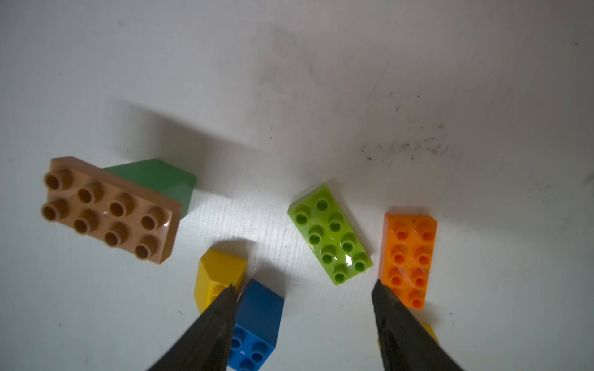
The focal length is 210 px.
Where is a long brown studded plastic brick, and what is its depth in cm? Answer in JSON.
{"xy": [110, 209], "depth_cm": 10.0}
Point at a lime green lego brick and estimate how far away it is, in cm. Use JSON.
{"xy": [316, 214], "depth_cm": 14.3}
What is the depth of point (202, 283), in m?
0.144
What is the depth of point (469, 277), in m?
0.163
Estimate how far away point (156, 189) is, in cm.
11.4
